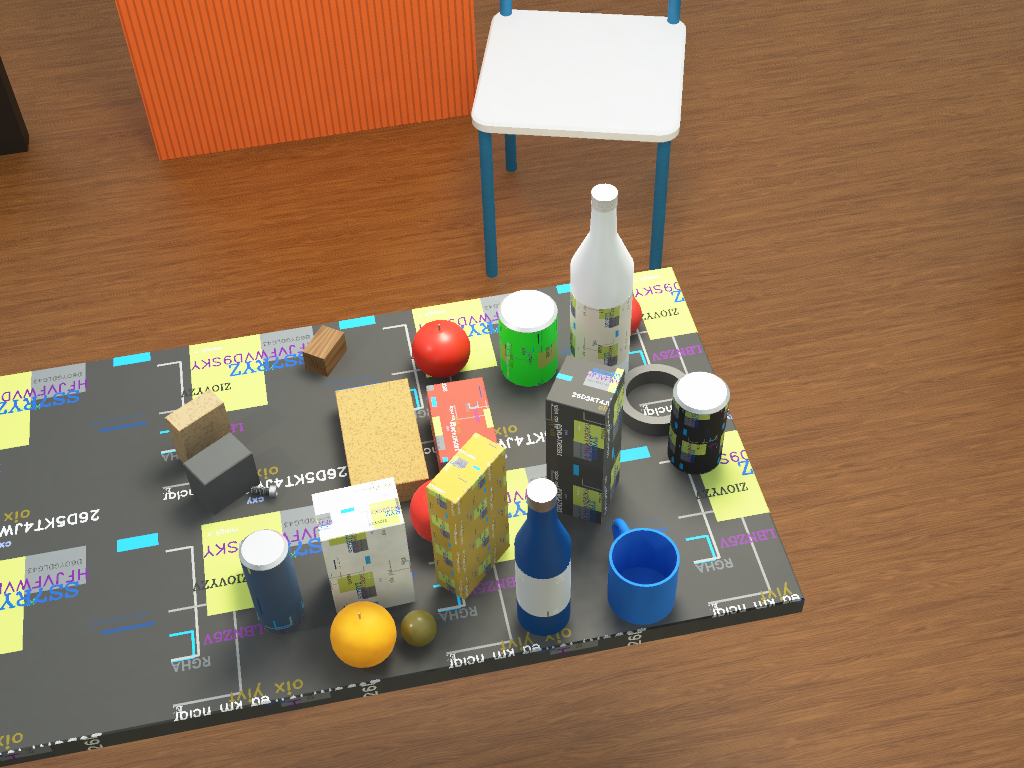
dist the box at pixel (469,515) to the spot at pixel (710,679)? No need to be exact. Write numbers in words.
one hundred twenty-two centimetres
Range to the spot at pixel (635,396)? No need to be exact. Write numbers in words.
one hundred seventy-eight centimetres
Estimate, in the real 3D scene, the distance from the spot at pixel (629,616) to the can at pixel (698,422). No need to be exact. Write numbers in words.
twenty-four centimetres
What's the camera's distance to the box at pixel (469,515)? No need to be exact. Write numbers in words.
one hundred forty-nine centimetres
Given the spot at pixel (710,679) and the spot at pixel (508,297), return the one farther from the camera.
the spot at pixel (710,679)
Is it the spot at pixel (512,363) or the spot at pixel (195,332) that's closer to the camera?
the spot at pixel (512,363)
How far back from the lens is the can at pixel (698,422)? No need to be exact. Write numbers in words.
one hundred sixty-one centimetres
what's the real distance the spot at pixel (508,297) to the spot at pixel (635,396)
No need to be exact. Write numbers in words.
twenty-one centimetres
